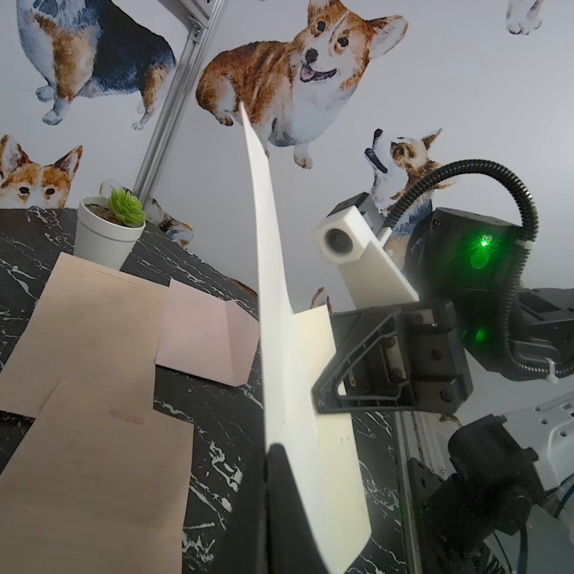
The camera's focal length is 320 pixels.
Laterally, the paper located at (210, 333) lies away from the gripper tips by 93 mm to the left.
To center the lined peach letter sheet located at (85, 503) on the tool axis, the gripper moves 139 mm to the left and 163 mm down.
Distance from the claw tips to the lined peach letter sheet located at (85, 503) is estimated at 229 mm.
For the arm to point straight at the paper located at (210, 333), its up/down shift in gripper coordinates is 212 mm down.
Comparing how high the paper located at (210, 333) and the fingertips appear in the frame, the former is higher.
